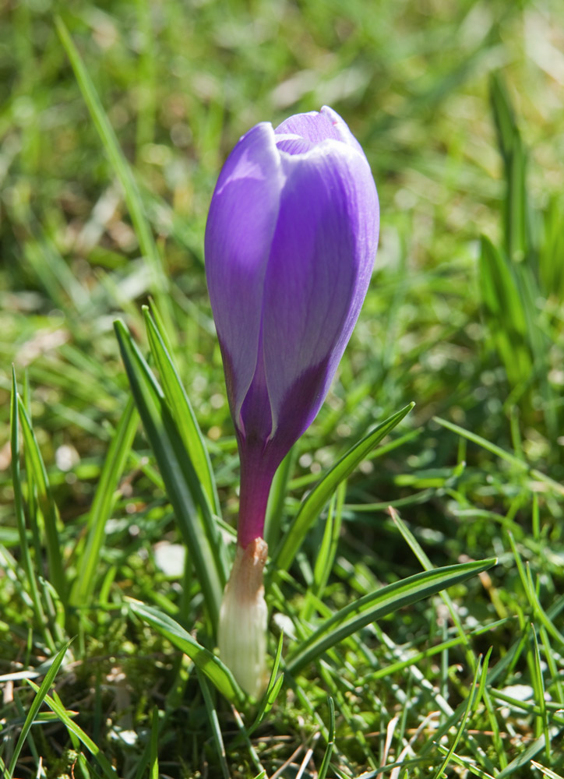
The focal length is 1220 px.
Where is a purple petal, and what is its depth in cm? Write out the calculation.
Pixel: (242, 253)
Edges: (235, 424), (254, 127)
Apparent span = √((254 - 235)² + (424 - 127)²) = 298 px
Physical span ≈ 4.9 cm
Distance from the camera = focal length × physical span / apparent span = 1220 × 4.9 / 298 = 20.1 cm
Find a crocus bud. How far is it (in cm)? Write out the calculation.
Pixel: (280, 316)
Edges: (238, 681), (308, 115)
Apparent span = √((308 - 238)² + (681 - 115)²) = 570 px
Physical span ≈ 9.6 cm
Distance from the camera = focal length × physical span / apparent span = 1220 × 9.6 / 570 = 20.5 cm
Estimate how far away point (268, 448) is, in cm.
22.6
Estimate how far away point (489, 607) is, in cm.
28.5
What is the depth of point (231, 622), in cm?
24.0
